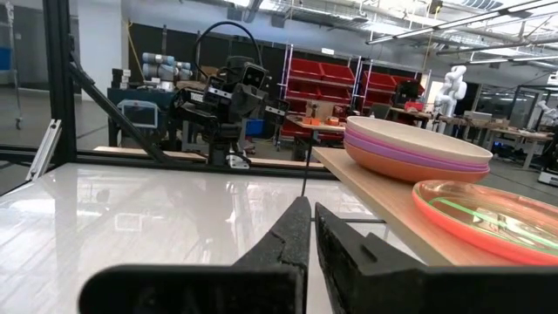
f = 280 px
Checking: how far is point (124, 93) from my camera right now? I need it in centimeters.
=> 231.4 centimeters
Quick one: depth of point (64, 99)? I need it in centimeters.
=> 61.3 centimeters
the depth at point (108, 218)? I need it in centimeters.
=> 44.5 centimeters
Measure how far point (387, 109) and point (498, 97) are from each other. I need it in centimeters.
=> 226.2 centimeters
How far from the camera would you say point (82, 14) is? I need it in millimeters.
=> 3573 millimeters
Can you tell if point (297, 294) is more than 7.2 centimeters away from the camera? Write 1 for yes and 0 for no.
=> 0
